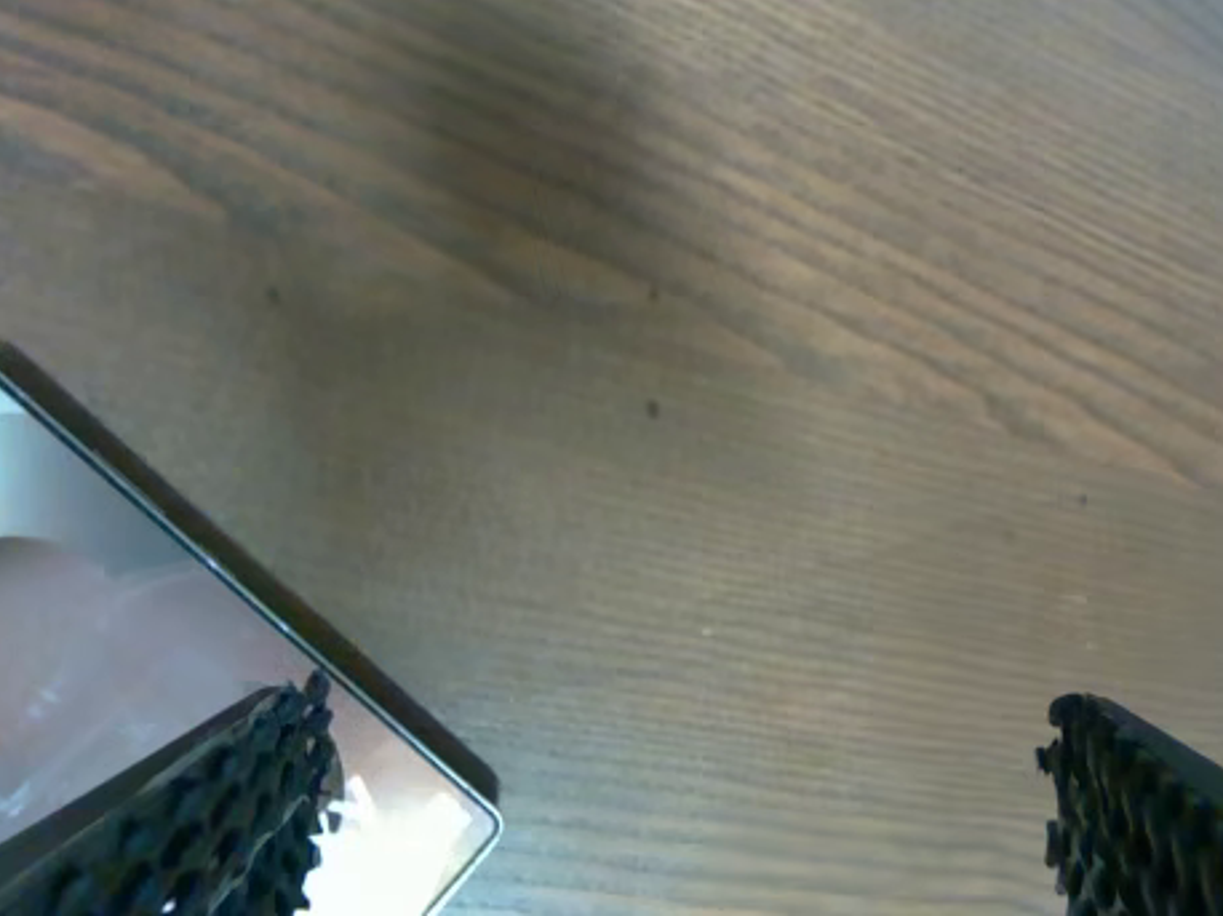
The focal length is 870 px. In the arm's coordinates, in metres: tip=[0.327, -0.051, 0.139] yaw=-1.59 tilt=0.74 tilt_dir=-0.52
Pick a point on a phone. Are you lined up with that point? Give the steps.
Phone: at (57, 634)
Where the gripper would land if it went straight down: (475, 653)
Error right in the picture: about -0.091 m
Error up in the picture: about 0.005 m
Picture right, in the arm's axes = (cos(yaw), sin(yaw)) = (cos(-1.59), sin(-1.59)) = (-0.019, -1.000)
Picture up, in the arm's axes = (-sin(yaw), cos(yaw)) = (1.000, -0.019)
Move = error right * picture right + error up * picture up = -0.091 * (-0.019, -1.000) + 0.005 * (1.000, -0.019) = (0.007, 0.091) m
Goal = tip + move = (0.327, -0.051) + (0.007, 0.091) = (0.334, 0.040) m
Length of the move = sqrt(0.007^2 + 0.091^2) = 0.091 m
Lined up (within 0.02 m)? 0.091 >= 0.02, so no
